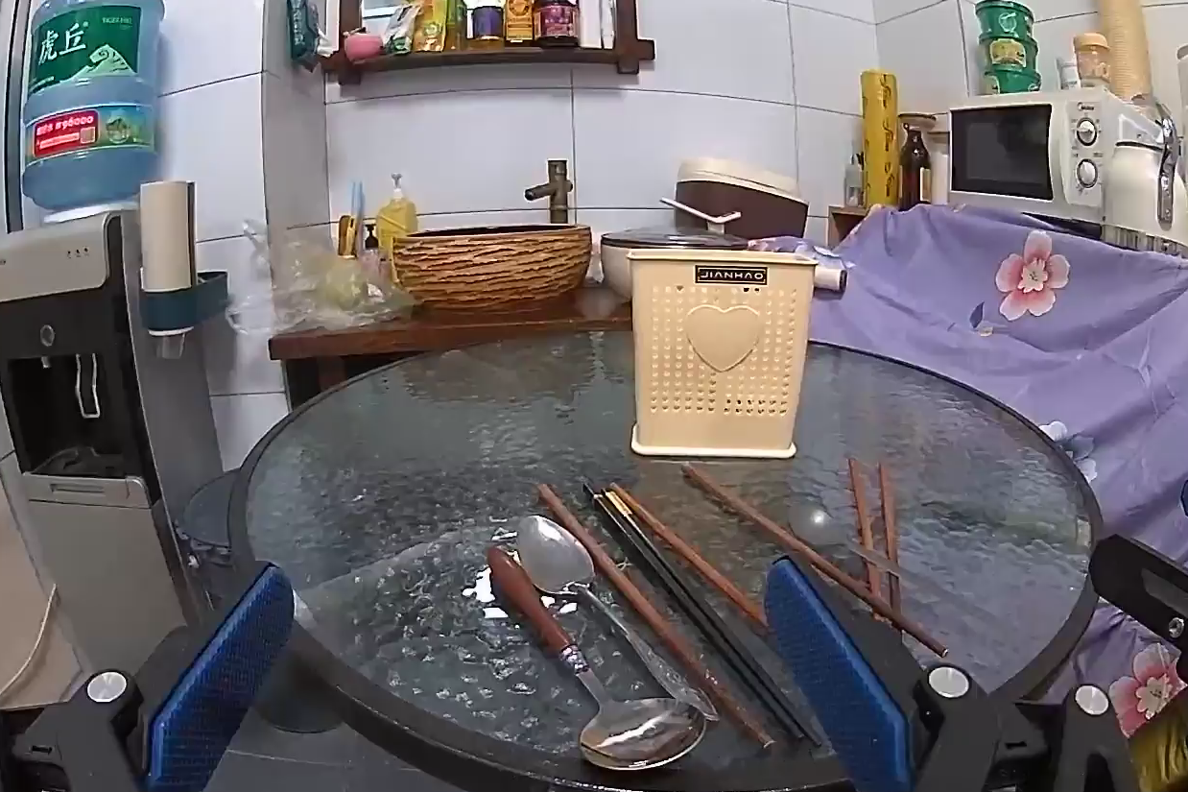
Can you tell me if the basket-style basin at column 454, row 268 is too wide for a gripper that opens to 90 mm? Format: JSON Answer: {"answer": true}
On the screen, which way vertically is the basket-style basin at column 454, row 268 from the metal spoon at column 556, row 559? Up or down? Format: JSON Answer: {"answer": "up"}
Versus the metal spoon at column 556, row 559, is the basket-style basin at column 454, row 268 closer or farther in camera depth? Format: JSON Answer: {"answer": "farther"}
